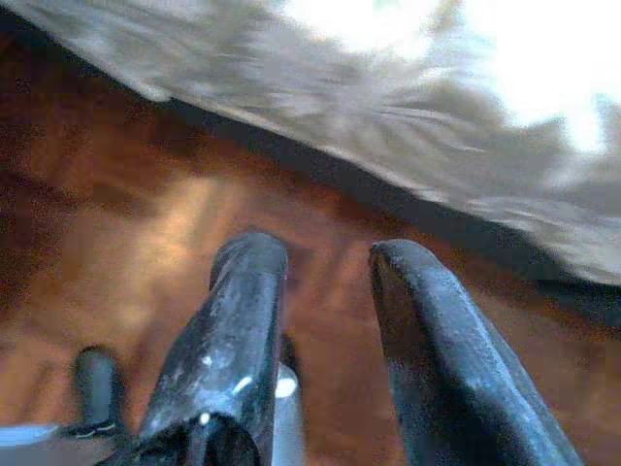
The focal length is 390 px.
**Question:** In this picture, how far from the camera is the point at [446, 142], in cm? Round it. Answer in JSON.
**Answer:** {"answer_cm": 33}

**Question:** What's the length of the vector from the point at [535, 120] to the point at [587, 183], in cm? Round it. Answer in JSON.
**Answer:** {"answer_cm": 8}

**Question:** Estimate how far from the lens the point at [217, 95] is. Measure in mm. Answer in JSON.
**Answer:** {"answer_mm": 382}

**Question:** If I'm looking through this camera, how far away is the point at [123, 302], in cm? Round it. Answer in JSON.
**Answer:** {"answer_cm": 64}

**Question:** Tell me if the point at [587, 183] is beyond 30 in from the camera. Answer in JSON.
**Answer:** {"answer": false}

